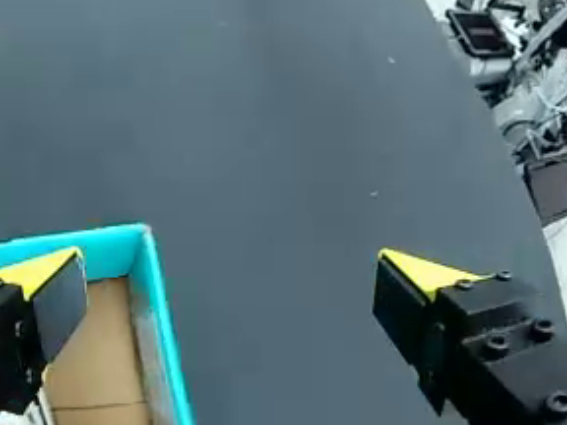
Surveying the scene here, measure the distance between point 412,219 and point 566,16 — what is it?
42.99 inches

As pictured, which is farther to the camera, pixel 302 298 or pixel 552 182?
pixel 552 182

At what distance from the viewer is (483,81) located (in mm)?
1265

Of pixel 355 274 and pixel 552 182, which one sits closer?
pixel 355 274

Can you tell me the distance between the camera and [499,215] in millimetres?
462

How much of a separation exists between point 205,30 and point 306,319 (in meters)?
0.32

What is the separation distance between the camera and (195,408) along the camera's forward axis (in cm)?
31.9

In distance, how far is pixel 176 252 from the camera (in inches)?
13.89

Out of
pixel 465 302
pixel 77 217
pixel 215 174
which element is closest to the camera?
pixel 465 302

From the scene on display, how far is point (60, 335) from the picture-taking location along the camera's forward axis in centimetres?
9.4

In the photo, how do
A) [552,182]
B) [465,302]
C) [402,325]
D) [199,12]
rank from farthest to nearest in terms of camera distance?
[552,182], [199,12], [402,325], [465,302]

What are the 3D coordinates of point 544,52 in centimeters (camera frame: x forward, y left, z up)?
(117.1, -93.2, 48.5)

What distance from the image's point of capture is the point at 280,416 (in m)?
0.34

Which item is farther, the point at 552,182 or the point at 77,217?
the point at 552,182

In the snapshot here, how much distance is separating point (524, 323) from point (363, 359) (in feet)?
1.04

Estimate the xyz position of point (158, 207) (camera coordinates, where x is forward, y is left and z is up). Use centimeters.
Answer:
(36.0, 11.0, 0.2)

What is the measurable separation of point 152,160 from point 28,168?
4.74 inches

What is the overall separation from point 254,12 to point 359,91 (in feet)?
0.52

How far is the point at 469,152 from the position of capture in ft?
1.57

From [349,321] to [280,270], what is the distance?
0.08m

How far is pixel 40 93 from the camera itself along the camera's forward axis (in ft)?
1.17

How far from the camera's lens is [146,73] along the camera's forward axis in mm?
394

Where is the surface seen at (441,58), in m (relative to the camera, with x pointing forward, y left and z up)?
(0.516, -0.224, 0.199)
